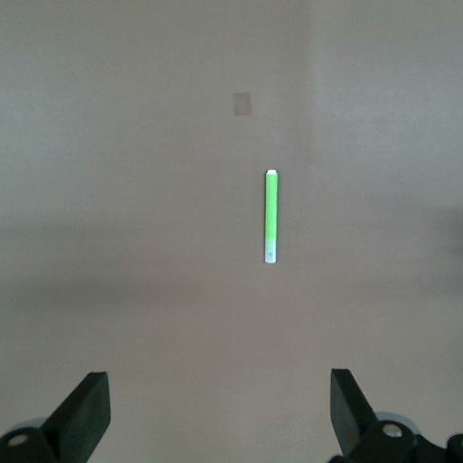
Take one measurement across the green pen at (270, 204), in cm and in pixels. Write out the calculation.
True size ~ 13.3 cm
Opposite edges: (270, 262), (271, 170)
Apparent size = sqrt((271 - 270)**2 + (262 - 170)**2) = 92 px
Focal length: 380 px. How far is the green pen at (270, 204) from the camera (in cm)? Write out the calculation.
Depth = focal length * true size / apparent size = 380 * 13.3 / 92 = 54.9 cm
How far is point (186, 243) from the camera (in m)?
0.54
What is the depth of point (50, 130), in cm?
49.5
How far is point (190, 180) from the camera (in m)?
0.52
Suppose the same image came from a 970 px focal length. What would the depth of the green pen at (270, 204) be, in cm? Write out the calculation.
Depth = focal length * true size / apparent size = 970 * 13.3 / 92 = 140.2 cm
